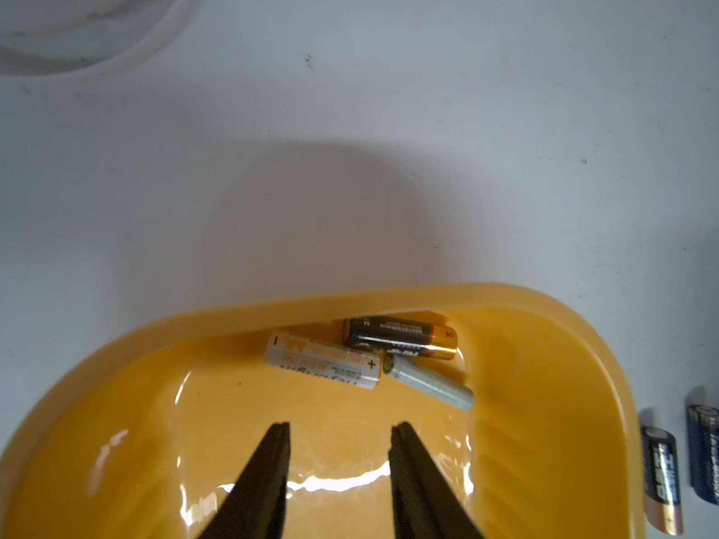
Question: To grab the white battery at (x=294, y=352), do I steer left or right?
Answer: left

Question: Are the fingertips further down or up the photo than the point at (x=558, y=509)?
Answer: up

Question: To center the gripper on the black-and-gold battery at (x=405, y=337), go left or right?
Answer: right

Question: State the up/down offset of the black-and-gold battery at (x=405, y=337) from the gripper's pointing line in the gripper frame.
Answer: up by 0.003 m

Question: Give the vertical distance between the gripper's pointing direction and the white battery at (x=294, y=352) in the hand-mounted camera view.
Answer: up by 0.004 m

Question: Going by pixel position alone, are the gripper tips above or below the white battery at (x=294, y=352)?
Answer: below

